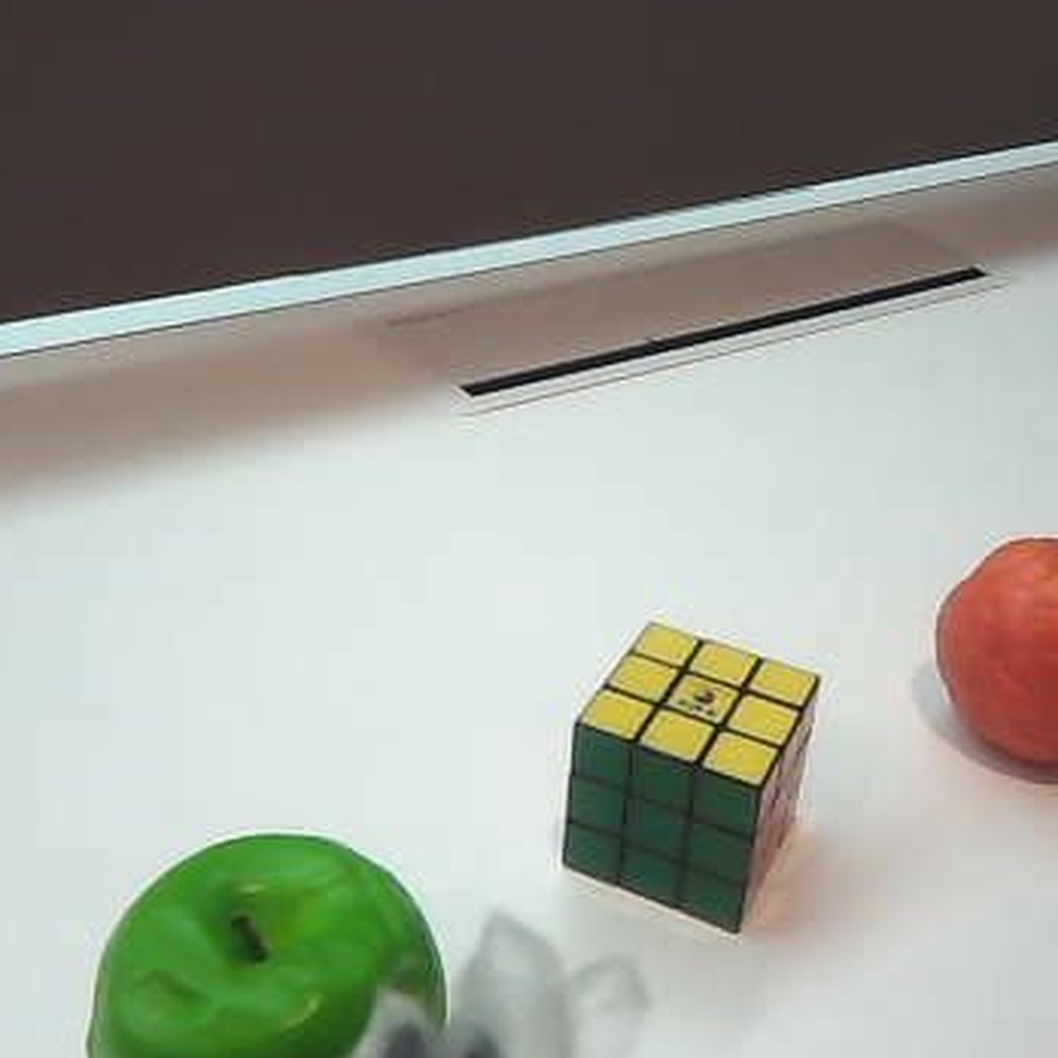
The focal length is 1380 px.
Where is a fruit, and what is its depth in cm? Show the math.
Pixel: (1050, 630)
Edges: (1053, 539), (1053, 764)
Size in pixels = 764 − 539 = 225 px
Real size ≈ 7.4 cm
Depth = focal length × real size / size in pixels = 1380 × 7.4 / 225 = 45.4 cm
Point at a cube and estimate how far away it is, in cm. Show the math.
Pixel: (685, 767)
Edges: (642, 894), (725, 646)
Size in pixels = √((725 − 642)² + (894 − 646)²) = 262 px
Real size ≈ 7.8 cm
Depth = focal length × real size / size in pixels = 1380 × 7.8 / 262 = 41.1 cm
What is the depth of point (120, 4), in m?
0.613
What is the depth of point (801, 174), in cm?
90.1
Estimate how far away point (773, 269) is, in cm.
84.4
